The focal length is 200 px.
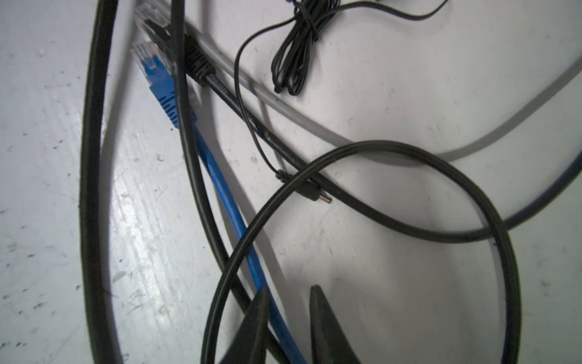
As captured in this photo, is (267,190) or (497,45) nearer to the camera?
(267,190)

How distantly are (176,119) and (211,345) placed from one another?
10.6 cm

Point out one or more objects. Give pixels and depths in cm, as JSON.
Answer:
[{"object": "blue plug", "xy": [158, 72], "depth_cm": 10.2}, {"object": "small barrel plug", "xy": [314, 193], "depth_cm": 11.6}]

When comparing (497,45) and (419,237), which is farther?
(497,45)

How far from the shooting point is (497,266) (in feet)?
0.458

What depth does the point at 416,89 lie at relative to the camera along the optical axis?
0.135 meters

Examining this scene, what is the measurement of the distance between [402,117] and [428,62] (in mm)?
42

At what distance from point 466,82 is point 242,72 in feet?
0.501

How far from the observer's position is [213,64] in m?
0.114

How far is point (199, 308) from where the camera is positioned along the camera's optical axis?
4.26 inches

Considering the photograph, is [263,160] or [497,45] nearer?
[263,160]

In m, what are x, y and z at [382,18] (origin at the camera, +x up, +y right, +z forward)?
(0.098, 0.060, 0.133)

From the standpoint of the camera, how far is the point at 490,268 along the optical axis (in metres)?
0.139

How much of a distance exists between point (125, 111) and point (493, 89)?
23.6cm

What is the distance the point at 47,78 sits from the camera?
10.1cm

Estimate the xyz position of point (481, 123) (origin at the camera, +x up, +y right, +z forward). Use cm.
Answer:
(3.6, 13.4, 14.2)

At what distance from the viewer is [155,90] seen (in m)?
0.100

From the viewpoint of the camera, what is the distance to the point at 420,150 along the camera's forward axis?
0.413 feet
